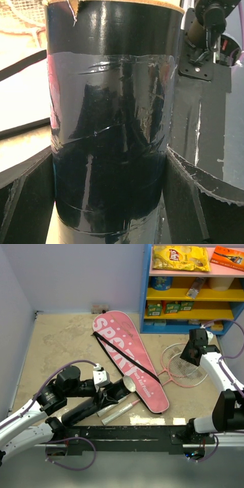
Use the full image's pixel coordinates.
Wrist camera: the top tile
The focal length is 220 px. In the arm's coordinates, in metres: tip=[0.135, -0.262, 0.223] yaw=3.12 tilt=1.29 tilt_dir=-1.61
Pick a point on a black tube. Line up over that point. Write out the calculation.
Black tube: pixel (110, 90)
Going straight down, the gripper lands at: (110, 149)
Gap right in the image ≈ -0.002 m
Gap up in the image ≈ 0.003 m
Image right, in the arm's axes = (cos(yaw), sin(yaw)) = (cos(3.12), sin(3.12)) = (-1.000, 0.022)
Image up, in the arm's axes = (-sin(yaw), cos(yaw)) = (-0.022, -1.000)
Move = gap right × image right + gap up × image up = -0.002 × (-1.000, 0.022) + 0.003 × (-0.022, -1.000) = (0.002, -0.003) m
Goal = tip + move = (0.135, -0.262) + (0.002, -0.003) = (0.137, -0.265) m
Distance to move = √(0.002² + (-0.003)²) = 0.004 m
Lined up before moving (within 0.02 m)? 0.004 < 0.02, so yes
